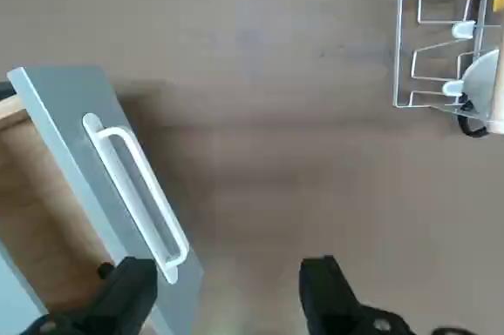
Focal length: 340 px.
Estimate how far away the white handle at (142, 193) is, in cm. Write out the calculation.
Real size ≈ 16.4 cm
Edge pixels: (108, 128), (179, 263)
Size in pixels = √((179 − 108)² + (263 − 128)²) = 153 px
Distance from the camera = focal length × real size ÷ size in pixels = 340 × 16.4 ÷ 153 = 36.4 cm
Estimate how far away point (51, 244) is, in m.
0.464
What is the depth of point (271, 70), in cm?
57.0
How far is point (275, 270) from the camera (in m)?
0.681
